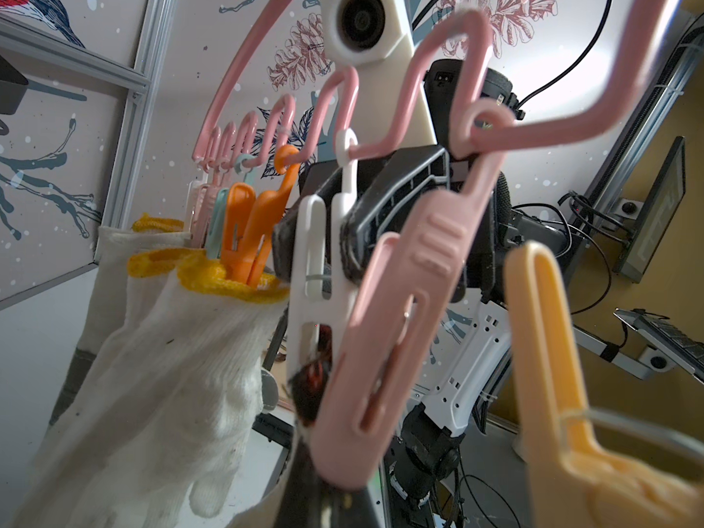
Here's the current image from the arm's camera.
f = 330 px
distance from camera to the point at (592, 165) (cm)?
About 77.1 cm
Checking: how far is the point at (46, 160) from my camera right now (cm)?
About 56.1 cm
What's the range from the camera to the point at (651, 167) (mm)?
About 766 mm
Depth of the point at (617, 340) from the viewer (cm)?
About 81.0 cm
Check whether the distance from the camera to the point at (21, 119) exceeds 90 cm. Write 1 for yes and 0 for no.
0
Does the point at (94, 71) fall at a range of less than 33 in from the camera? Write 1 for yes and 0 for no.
1
